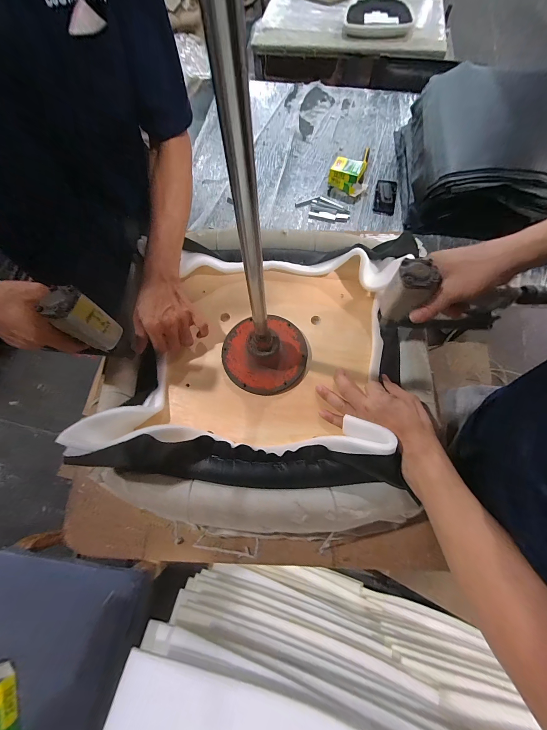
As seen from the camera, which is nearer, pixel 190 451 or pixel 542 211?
pixel 190 451

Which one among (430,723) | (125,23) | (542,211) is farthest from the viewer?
(542,211)

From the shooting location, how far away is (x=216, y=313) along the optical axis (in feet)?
1.723

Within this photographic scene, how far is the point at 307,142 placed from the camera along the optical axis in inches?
47.63

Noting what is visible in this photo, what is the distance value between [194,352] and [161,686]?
521 millimetres

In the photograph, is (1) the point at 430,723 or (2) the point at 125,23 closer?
(2) the point at 125,23

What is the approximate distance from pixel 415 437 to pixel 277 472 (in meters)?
0.200

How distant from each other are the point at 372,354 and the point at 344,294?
13.3 cm

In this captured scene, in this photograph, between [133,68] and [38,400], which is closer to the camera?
[133,68]

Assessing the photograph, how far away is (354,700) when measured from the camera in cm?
48.8

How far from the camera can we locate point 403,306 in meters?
0.400

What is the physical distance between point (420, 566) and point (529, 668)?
0.205 metres

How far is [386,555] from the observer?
0.415 metres

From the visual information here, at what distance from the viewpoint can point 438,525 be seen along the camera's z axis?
12.61 inches

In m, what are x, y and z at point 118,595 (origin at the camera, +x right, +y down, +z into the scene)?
(-0.384, 0.570, 0.688)

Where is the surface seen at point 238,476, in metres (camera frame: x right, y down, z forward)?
(-0.053, 0.169, 0.422)

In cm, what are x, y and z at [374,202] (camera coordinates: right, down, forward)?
(38.3, -62.0, 105.9)

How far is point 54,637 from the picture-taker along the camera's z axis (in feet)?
2.178

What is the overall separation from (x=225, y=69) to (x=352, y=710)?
808 millimetres

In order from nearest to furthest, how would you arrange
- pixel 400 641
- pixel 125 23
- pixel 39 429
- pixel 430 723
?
pixel 125 23, pixel 430 723, pixel 400 641, pixel 39 429

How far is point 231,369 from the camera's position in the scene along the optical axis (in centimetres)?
47.2

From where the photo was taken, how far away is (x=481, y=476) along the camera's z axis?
359mm

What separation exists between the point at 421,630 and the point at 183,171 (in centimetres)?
137.6
